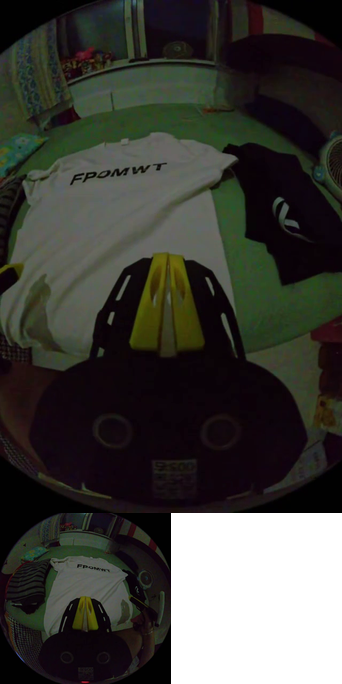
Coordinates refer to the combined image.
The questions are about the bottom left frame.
more distant: the surface at (x=56, y=626) or the flat-spread white short sleeve near (x=85, y=588) = The flat-spread white short sleeve near (x=85, y=588)
the surface at (x=124, y=608) distance from lens = 45 cm
the flat-spread white short sleeve near (x=85, y=588) → the surface at (x=112, y=583) length = 34 cm
depth to the surface at (x=70, y=595) = 41 cm
sensor-to-surface at (x=47, y=627) distance = 30 cm
